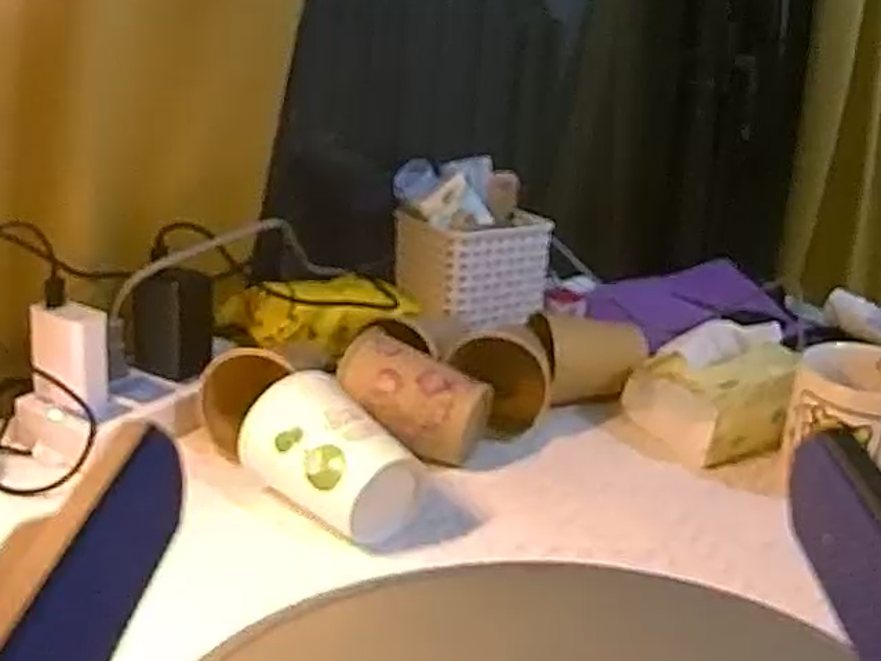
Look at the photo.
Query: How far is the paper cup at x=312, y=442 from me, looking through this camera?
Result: 41 centimeters
